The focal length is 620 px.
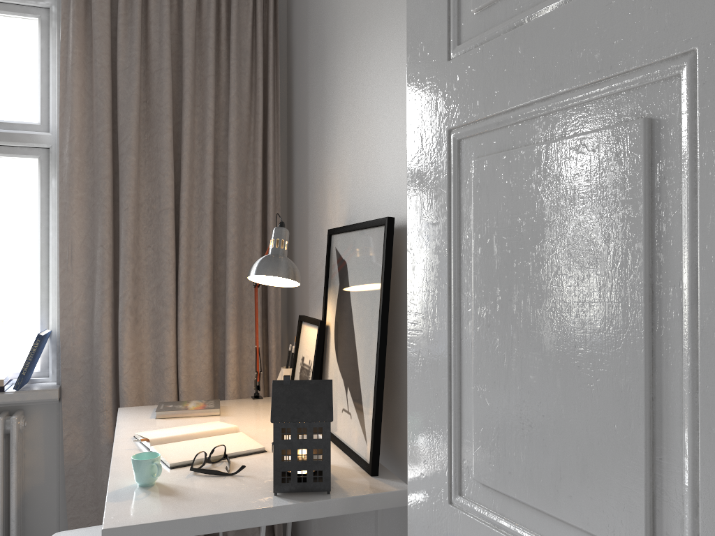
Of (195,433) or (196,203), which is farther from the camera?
(196,203)

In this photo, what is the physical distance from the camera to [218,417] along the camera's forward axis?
205 cm

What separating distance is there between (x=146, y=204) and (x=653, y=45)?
2071mm

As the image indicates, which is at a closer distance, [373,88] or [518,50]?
[518,50]

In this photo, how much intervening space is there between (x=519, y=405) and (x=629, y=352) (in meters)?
0.20

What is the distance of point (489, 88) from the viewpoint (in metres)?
0.92

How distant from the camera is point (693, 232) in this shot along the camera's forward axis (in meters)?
0.64

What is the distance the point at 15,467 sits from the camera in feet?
7.28

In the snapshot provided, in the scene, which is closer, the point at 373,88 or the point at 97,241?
the point at 373,88

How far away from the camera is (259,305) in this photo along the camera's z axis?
8.22 ft

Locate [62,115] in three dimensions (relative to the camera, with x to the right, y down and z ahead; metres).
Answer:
(-1.10, -0.56, 2.31)

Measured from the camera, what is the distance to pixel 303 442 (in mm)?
1338

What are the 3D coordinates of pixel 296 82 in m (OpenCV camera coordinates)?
(-0.25, -0.75, 2.54)

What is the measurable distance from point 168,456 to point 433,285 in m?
0.93

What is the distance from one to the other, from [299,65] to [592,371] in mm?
2049

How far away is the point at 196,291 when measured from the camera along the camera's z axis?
8.02 feet

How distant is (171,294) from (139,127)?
66 centimetres

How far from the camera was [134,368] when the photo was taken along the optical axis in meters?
2.32

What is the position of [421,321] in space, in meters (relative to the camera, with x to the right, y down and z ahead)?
(0.11, 0.10, 1.07)

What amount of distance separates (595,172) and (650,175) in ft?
0.23

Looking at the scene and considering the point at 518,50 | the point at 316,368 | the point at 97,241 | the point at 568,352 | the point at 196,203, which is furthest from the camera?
the point at 196,203

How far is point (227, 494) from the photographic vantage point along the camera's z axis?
52.9 inches

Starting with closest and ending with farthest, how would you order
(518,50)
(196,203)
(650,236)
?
(650,236)
(518,50)
(196,203)
